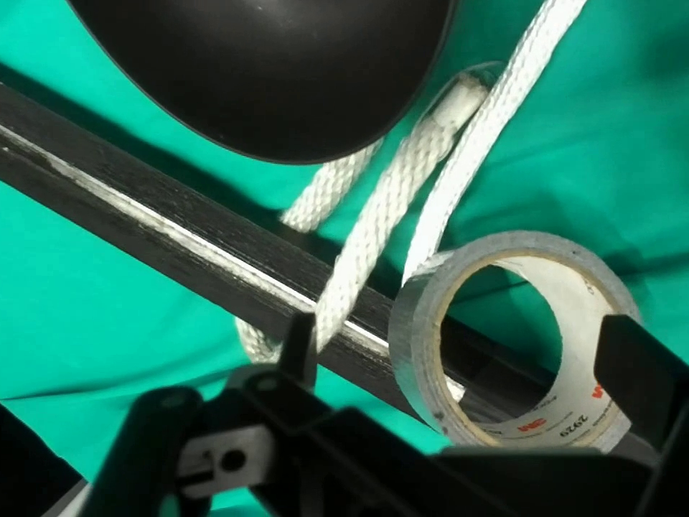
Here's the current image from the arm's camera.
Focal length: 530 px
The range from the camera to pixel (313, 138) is 212 mm.
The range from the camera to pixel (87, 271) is 389 mm.
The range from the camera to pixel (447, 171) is 240 mm.
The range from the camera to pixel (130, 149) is 306 mm.
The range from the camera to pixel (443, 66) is 226 mm.
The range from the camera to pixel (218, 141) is 225 mm.
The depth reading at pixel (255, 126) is 226 mm.
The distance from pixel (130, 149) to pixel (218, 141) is 108 mm.
